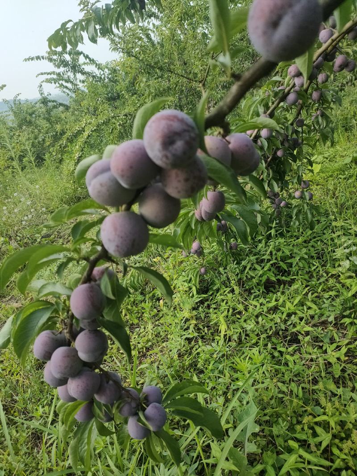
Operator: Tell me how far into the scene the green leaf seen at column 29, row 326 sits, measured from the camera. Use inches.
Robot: 16.4 in
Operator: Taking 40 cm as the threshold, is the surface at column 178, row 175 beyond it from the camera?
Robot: Nope
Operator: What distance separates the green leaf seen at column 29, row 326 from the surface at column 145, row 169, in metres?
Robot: 0.241 m
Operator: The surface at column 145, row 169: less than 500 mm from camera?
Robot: Yep
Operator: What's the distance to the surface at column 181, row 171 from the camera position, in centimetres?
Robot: 26.9 cm
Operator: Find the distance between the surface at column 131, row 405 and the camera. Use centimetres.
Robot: 47.4 cm
